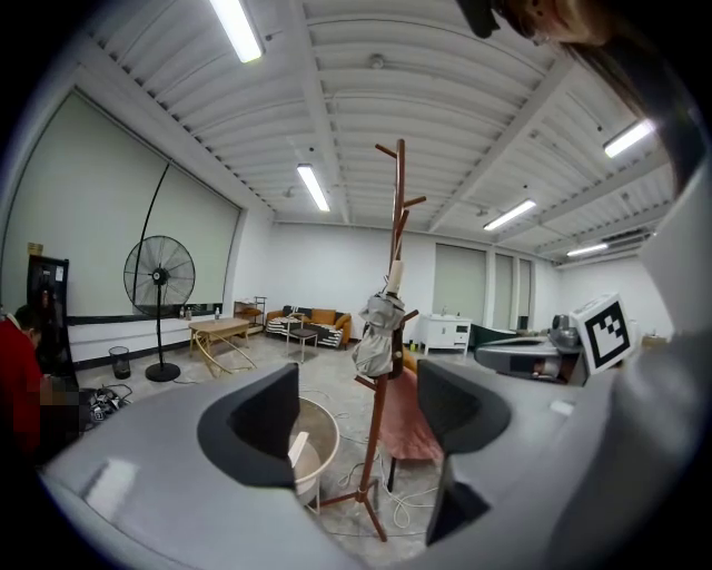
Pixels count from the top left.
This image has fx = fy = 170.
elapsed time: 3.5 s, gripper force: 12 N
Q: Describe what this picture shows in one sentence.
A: A wide fisheye view from a gripper shows a brown coat rack with a grey item hanging on it, in a white-walled room with a sofa, a table and a large standing fan.
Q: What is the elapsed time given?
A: The elapsed time is 3.5 s.
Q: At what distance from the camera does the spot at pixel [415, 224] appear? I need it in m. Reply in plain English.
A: The spot at pixel [415, 224] appears at a camera distance of 3.49m.
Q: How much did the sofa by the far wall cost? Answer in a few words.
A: Can't tell from the photo.
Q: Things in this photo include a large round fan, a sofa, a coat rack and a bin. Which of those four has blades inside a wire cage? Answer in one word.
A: Fan
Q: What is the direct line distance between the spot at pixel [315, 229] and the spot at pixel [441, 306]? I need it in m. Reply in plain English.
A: The distance from the spot at pixel [315, 229] to the spot at pixel [441, 306] is 3.34m.
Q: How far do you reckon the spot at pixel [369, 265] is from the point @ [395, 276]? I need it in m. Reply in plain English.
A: distance from the spot at pixel [369, 265] to the point @ [395, 276] is roughly 3.16m
